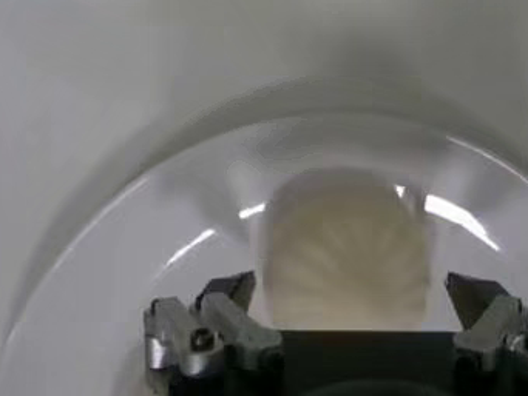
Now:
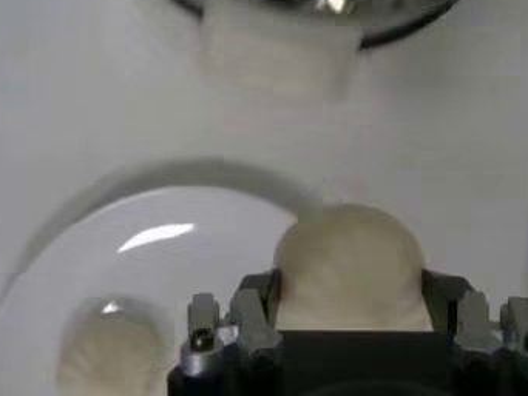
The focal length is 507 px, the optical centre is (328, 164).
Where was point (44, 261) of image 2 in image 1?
[66, 274]
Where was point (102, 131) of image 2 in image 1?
[143, 43]
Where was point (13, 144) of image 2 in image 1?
out of view
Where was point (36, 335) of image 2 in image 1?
out of view
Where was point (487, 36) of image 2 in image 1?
out of view
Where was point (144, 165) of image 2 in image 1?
[218, 95]
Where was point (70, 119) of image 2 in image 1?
[87, 27]
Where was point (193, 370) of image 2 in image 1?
on the gripper
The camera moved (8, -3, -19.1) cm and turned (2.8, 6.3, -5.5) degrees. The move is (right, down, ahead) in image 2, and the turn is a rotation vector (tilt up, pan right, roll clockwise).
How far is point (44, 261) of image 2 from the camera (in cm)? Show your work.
In image 1: (66, 274)
Lens distortion: small
Corrected for the turn = (66, 274) rotated by (-2.8, -6.3, 5.5) degrees = (-24, 278)
Parallax in x = -24 - 44 = -68 px
Pixels from centre = -24 - 328 = -352 px
Depth = (focal length * move right - pixels from centre * move ahead) / parallax = (507 * 8 - (-352) * (-19.1)) / (-68) = (4056 - 6723.2) / (-68) = -2667.2 / (-68) = 39.2 cm
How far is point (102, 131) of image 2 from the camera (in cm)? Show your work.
In image 1: (143, 43)
Lens distortion: small
Corrected for the turn = (143, 43) rotated by (-2.8, -6.3, 5.5) degrees = (92, 43)
Parallax in y = 43 - 131 = -88 px
Pixels from centre = 43 - 164 = -121 px
Depth = (focal length * move down - pixels from centre * move ahead) / parallax = (507 * (-3) - (-121) * (-19.1)) / (-88) = (-1521 - 2311.1) / (-88) = -3832.1 / (-88) = 43.5 cm
